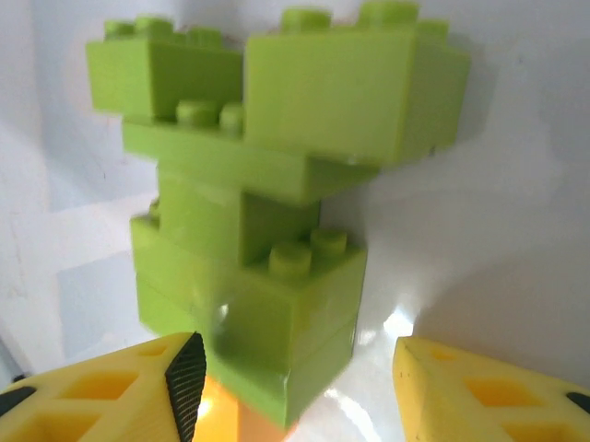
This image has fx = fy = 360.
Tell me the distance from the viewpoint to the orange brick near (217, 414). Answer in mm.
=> 103 millimeters
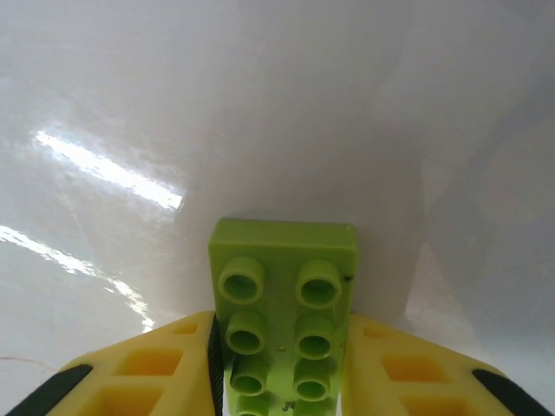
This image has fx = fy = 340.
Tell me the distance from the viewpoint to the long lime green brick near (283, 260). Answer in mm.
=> 72 millimeters
